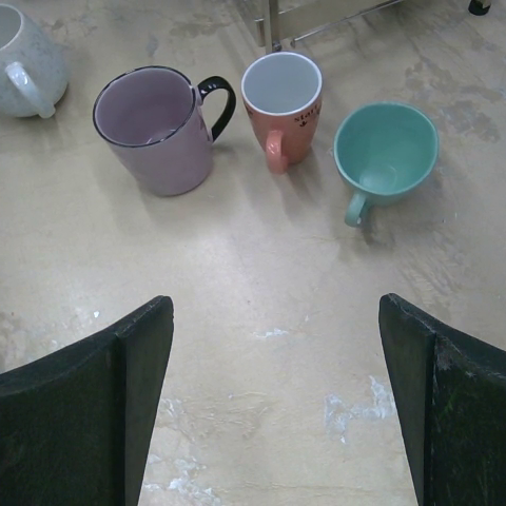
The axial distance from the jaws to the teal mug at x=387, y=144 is 245 mm.
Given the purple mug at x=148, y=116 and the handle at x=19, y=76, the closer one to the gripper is the purple mug.
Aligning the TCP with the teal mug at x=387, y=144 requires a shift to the right.
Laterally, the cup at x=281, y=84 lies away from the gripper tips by 5 mm right.
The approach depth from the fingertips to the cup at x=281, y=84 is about 272 mm.
